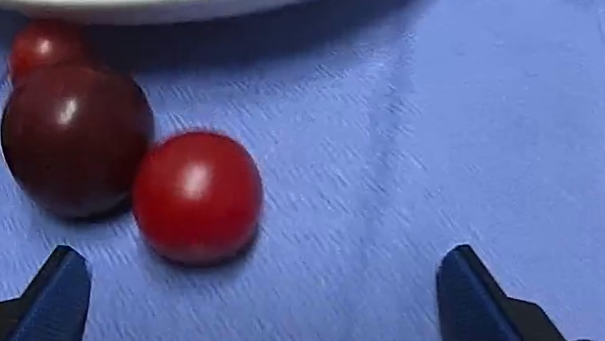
Set the gripper width for the red tomato at (x=197, y=185): how wide is it? Roughly is fine. Say it as you would aloud.
Answer: Thirty millimetres
How distant is the red tomato at (x=197, y=185) from the dark purple plum at (x=76, y=139)? Roughly is fine. Say it as you would aloud.
Answer: Thirty millimetres
